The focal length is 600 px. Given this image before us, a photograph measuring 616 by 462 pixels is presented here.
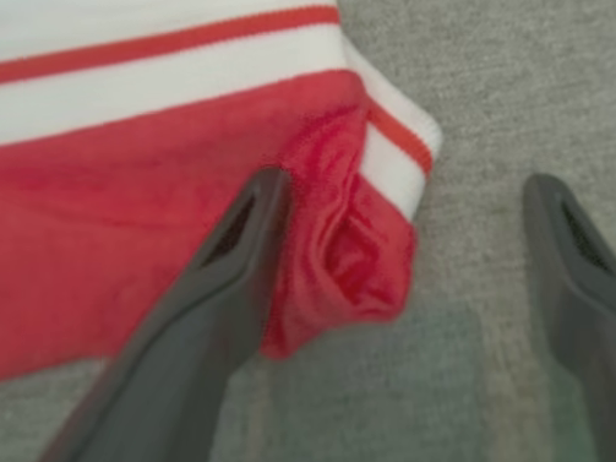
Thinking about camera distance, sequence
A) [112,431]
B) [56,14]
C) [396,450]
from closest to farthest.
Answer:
1. [112,431]
2. [396,450]
3. [56,14]

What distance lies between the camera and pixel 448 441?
0.090m

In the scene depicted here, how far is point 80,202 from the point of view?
0.346 ft

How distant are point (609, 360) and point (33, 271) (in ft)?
0.281

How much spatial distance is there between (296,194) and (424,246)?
0.022 metres

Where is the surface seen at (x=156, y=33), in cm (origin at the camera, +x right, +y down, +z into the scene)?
(-2.6, -3.4, 10.6)

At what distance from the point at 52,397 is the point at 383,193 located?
0.061 meters

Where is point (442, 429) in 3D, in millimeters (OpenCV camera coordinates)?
(20, 29, 90)

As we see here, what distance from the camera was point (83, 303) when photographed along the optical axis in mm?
102

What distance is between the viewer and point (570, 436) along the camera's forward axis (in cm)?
8.6

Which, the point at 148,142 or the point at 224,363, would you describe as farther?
the point at 148,142

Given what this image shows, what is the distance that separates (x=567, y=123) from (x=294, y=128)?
0.046m

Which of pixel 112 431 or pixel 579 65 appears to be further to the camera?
pixel 579 65

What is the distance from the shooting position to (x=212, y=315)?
79 mm

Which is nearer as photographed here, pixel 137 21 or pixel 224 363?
pixel 224 363

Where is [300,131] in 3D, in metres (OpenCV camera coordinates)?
(-0.001, -0.017, 0.100)

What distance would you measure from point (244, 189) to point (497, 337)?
46mm

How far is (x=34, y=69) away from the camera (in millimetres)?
109

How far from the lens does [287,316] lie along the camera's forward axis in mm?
96

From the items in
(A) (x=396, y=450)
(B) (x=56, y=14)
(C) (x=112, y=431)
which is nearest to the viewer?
(C) (x=112, y=431)

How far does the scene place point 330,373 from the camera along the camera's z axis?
0.311ft

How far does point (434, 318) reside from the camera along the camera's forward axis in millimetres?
93

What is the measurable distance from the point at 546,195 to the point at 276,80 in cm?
4.8
